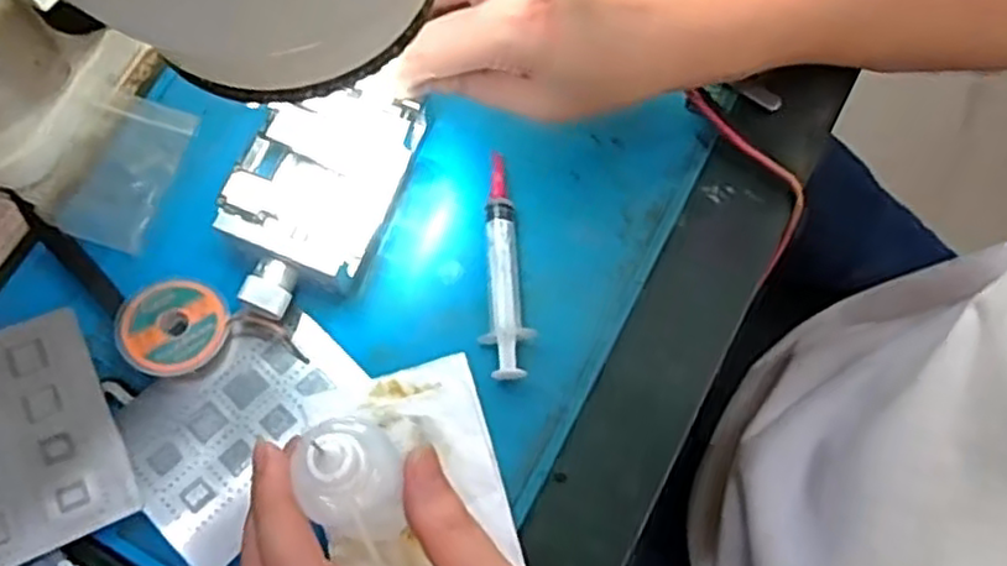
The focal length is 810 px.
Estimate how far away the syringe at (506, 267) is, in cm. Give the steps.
Opposite edges: (503, 159), (492, 377)
Actual size ≈ 9.6 cm
Size in pixels = √((503 - 492)² + (377 - 159)²) = 218 px
Distance from the camera = focal length · actual size / size in pixels = 810 · 9.6 / 218 = 35.7 cm
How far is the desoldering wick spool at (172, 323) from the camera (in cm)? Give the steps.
Opposite edges: (115, 328), (229, 328)
Actual size ≈ 4.9 cm
Size in pixels = 229 - 115 = 114 px
Distance from the camera = focal length · actual size / size in pixels = 810 · 4.9 / 114 = 34.8 cm
